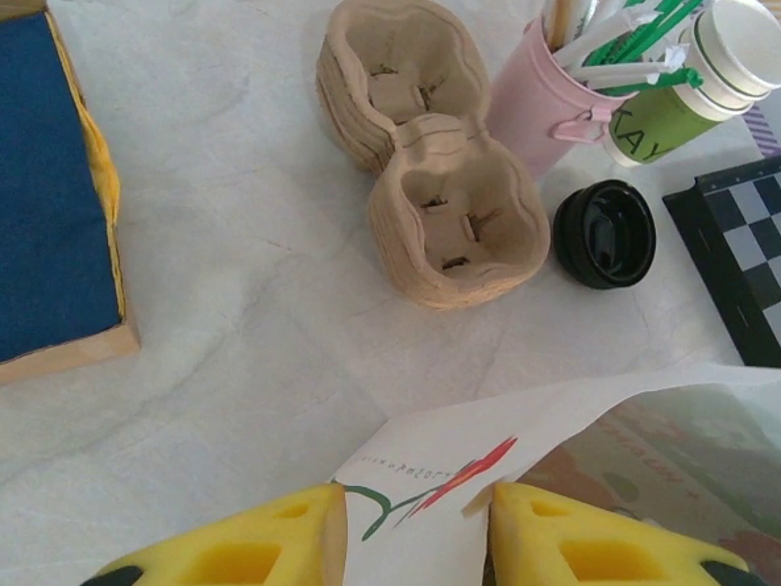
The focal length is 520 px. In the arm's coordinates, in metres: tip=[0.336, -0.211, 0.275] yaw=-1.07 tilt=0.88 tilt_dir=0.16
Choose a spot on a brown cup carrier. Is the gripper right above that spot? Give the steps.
Brown cup carrier: at (457, 217)
Where the gripper would land: (263, 511)
Offset right in the picture ≈ 0.113 m
Offset up in the picture ≈ 0.199 m
Picture right, in the arm's axes = (cos(yaw), sin(yaw)) = (cos(-1.07), sin(-1.07)) = (0.480, -0.877)
Picture up, in the arm's axes = (-sin(yaw), cos(yaw)) = (0.877, 0.480)
Move = offset right × picture right + offset up × picture up = 0.113 × (0.480, -0.877) + 0.199 × (0.877, 0.480) = (0.229, -0.004) m
New position = tip + move = (0.336, -0.211) + (0.229, -0.004) = (0.565, -0.215) m
Distance to move = √(0.229² + (-0.004)²) = 0.229 m
Lined up (within 0.02 m)? 0.229 ≥ 0.02, so no
